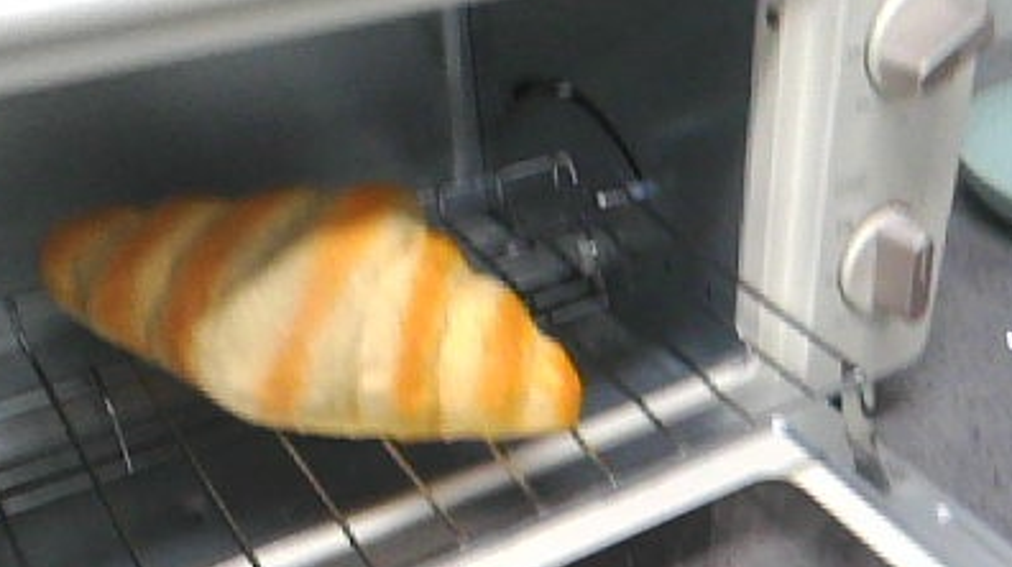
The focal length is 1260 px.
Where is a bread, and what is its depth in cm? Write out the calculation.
Position in the image: (323, 312)
Edge pixels: (310, 192), (310, 430)
Size in pixels = 430 - 192 = 238 px
Actual size ~ 6.7 cm
Distance from the camera = focal length * actual size / size in pixels = 1260 * 6.7 / 238 = 35.5 cm
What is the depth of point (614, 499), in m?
0.389
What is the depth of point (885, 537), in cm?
37.4
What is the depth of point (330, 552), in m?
0.368
